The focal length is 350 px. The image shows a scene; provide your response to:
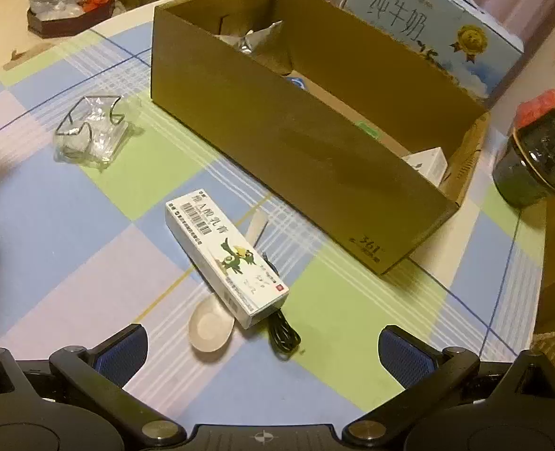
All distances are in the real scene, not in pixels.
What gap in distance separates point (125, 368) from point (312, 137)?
0.23m

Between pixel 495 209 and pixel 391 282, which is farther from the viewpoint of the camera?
pixel 495 209

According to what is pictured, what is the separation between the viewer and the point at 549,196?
0.42 m

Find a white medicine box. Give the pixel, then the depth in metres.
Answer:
(227, 257), 0.272 metres

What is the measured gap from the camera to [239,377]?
259 millimetres

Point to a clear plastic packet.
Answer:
[92,134]

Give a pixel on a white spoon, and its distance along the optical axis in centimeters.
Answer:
(212, 323), 27.0 centimeters

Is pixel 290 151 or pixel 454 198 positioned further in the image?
pixel 290 151

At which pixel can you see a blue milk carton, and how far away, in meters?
[430, 35], 0.443 meters

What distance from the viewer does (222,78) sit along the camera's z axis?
302 mm

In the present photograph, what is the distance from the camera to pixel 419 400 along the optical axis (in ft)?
0.21

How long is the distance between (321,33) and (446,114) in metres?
0.20

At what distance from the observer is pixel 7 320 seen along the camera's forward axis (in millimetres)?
219

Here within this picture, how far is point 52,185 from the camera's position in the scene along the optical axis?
0.972ft

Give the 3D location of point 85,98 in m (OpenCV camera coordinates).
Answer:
(-0.225, -0.154, 0.355)

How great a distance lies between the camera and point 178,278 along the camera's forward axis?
28.9 cm

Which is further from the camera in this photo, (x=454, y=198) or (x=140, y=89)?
(x=140, y=89)

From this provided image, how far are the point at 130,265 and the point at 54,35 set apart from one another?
1.00 metres

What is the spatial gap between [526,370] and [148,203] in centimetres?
31.8

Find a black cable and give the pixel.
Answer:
(281, 335)

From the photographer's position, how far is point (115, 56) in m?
0.42

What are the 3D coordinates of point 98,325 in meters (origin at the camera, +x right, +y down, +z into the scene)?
(-0.142, 0.078, 0.246)

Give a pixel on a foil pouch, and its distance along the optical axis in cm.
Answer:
[260,40], 39.3 cm
